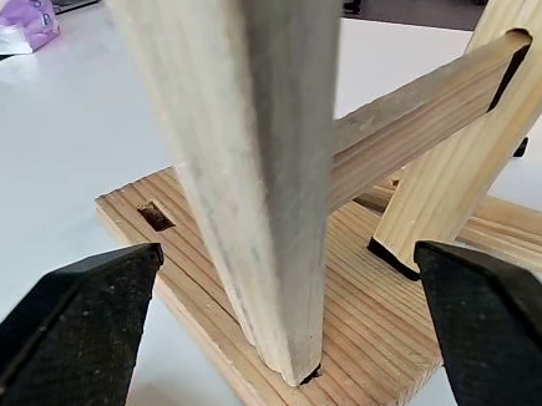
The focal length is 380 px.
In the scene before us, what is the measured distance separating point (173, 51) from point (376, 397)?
0.147m

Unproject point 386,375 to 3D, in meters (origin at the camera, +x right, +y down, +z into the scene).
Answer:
(0.050, 0.075, 0.159)

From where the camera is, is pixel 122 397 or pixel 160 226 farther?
pixel 160 226

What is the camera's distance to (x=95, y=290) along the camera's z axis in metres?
0.069

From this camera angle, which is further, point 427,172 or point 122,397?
point 427,172

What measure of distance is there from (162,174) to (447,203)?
194 mm

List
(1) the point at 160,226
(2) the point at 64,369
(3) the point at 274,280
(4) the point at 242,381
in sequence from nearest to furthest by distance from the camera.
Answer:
(2) the point at 64,369, (3) the point at 274,280, (4) the point at 242,381, (1) the point at 160,226

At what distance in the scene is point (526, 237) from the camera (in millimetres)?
226

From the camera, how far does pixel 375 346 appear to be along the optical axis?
0.171m

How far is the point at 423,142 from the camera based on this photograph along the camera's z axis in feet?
0.433

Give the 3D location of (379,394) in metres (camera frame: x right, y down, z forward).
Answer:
(0.045, 0.080, 0.152)

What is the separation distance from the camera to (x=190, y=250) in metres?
0.220

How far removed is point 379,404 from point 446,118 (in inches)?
4.46

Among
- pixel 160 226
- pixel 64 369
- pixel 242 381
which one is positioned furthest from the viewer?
pixel 160 226

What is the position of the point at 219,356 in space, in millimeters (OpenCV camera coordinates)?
(-24, 71, 170)

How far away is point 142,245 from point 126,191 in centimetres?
18.7

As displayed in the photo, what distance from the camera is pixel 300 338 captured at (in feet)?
0.423

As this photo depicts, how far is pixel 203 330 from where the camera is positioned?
0.580 feet

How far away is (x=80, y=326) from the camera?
0.064m

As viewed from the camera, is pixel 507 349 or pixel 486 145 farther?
pixel 486 145

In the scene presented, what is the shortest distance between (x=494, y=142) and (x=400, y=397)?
11.4cm

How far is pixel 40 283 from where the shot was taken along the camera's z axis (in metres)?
0.067

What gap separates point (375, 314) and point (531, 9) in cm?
13.9
